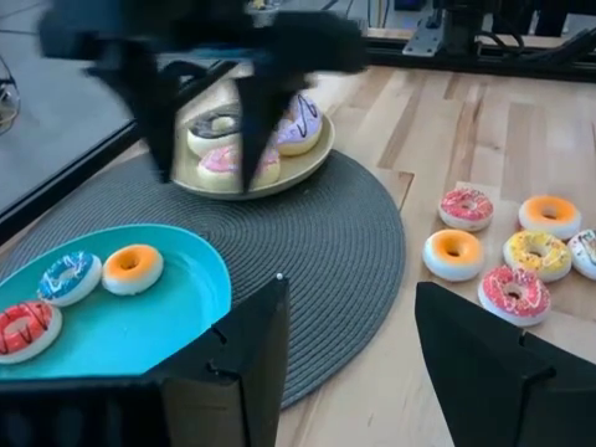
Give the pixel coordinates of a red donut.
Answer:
(21, 328)

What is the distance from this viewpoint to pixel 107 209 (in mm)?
435

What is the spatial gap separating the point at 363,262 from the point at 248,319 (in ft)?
0.881

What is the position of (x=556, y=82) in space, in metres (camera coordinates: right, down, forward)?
(0.368, -0.200, 0.547)

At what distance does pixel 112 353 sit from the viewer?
29.8cm

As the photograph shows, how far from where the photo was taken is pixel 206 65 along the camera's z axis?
26.53 inches

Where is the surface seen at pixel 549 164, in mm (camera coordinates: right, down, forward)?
(270, -63, 415)

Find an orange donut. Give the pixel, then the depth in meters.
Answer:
(129, 266), 0.347 meters

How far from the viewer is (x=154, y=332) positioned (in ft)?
1.010

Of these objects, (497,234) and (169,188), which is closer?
(497,234)

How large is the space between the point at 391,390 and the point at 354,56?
203mm

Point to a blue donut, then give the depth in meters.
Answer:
[67,276], 0.329 meters

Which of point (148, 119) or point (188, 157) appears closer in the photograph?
point (148, 119)

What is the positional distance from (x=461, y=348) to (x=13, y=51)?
4.787 m

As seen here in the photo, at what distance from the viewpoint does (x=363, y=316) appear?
0.300 meters

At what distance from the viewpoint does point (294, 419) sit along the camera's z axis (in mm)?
252

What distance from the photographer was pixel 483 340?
71 millimetres

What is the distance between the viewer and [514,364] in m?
0.063

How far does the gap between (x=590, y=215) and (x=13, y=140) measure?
3.126 m
